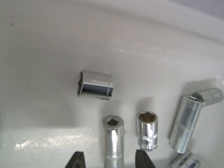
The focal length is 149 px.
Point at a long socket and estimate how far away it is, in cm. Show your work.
Location: (113, 141)
Edge pixels: (104, 149), (124, 149)
Apparent size = 124 - 104 = 20 px
Actual size ≈ 1.6 cm
Distance = focal length · actual size / apparent size = 149 · 1.6 / 20 = 11.9 cm
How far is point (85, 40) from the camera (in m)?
0.09
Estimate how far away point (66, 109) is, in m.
0.10
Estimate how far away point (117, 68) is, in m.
0.10
